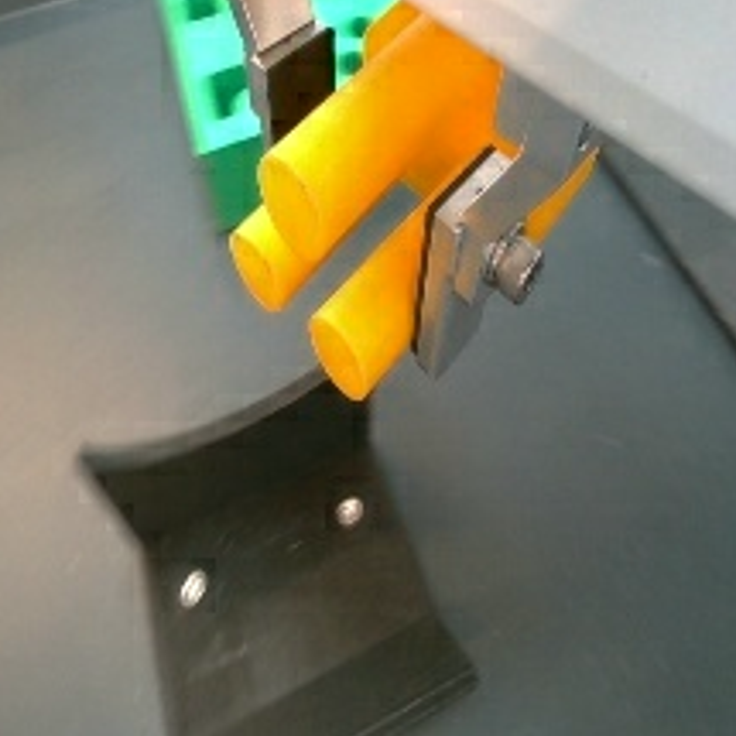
Which lies at the greater depth: the spot at (391, 453) or the spot at (186, 467)? The spot at (391, 453)
Which lies at the greater depth: the spot at (600, 446) or the fixture at (272, 580)? The spot at (600, 446)
Which lies at the greater depth: the spot at (213, 717) or the spot at (611, 583)? The spot at (611, 583)
